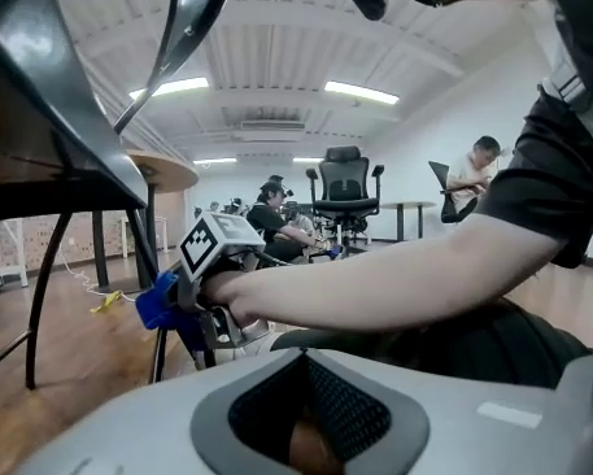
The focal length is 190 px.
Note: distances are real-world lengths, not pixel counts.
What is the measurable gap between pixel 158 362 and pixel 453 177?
6.228ft

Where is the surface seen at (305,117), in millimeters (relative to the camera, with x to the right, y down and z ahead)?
(200, -2791, 4188)

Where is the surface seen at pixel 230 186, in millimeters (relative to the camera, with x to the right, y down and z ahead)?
(-1825, -1433, 5223)

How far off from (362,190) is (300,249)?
925 mm

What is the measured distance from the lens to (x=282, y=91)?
3.319 metres

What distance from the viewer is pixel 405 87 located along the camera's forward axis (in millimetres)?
2976

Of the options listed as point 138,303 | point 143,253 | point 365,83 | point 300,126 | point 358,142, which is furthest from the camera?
point 358,142

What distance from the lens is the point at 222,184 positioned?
524.6 cm

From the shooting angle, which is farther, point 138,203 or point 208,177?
point 208,177

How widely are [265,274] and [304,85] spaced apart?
4164mm

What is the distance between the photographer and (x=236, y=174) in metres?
5.228

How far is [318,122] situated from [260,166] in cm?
192.4

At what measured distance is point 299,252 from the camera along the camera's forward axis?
1.510 m

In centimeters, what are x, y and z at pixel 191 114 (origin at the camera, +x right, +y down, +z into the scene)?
(-217.3, -258.0, 347.7)

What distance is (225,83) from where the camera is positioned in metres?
2.944

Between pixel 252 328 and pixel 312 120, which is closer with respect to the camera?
pixel 252 328

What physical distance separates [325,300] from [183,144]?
19.330 feet

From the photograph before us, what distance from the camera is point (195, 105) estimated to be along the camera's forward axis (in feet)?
10.251

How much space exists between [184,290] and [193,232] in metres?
0.070

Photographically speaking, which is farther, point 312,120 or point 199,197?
point 199,197

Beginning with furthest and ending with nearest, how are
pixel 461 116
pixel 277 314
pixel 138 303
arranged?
pixel 461 116 > pixel 138 303 > pixel 277 314

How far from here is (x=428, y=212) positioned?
320.3 cm

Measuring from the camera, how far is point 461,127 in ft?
7.704
